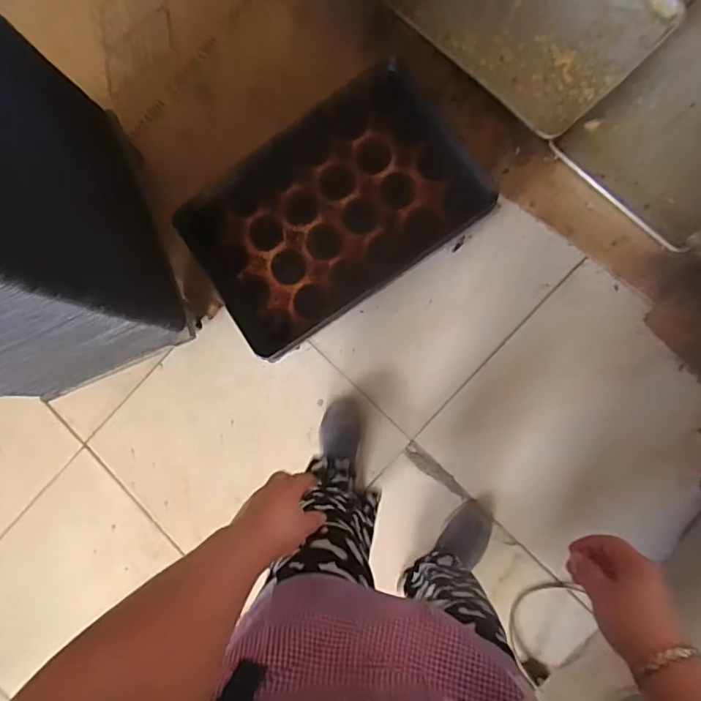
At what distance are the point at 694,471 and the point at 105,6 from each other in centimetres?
187.7

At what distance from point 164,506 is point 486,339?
89.7 centimetres

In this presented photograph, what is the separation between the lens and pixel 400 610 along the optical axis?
60.9 cm

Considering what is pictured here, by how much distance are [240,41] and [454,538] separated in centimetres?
137.9

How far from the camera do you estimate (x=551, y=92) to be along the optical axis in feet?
3.892

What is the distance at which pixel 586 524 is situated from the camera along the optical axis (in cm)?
115.9

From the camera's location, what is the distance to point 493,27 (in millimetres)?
1251

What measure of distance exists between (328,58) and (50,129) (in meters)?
0.717

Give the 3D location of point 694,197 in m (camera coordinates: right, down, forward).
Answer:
(0.833, -0.372, 1.237)

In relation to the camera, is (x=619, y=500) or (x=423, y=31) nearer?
(x=619, y=500)

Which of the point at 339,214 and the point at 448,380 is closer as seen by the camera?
the point at 339,214

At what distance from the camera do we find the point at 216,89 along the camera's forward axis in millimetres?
1431

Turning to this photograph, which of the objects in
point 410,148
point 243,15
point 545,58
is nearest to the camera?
point 410,148

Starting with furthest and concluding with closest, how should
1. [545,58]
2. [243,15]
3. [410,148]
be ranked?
[243,15] → [545,58] → [410,148]

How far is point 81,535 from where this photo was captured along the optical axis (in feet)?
4.338

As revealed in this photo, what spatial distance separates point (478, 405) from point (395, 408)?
0.202 meters

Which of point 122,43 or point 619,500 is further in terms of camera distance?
point 122,43

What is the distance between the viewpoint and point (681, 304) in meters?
1.176

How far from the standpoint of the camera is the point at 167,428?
51.86 inches

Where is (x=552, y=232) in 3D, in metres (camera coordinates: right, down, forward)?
(0.479, -0.281, 1.211)

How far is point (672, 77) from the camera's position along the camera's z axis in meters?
1.170

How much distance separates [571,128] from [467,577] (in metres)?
1.015

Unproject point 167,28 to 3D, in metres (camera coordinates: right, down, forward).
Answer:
(-0.502, -0.886, 1.402)
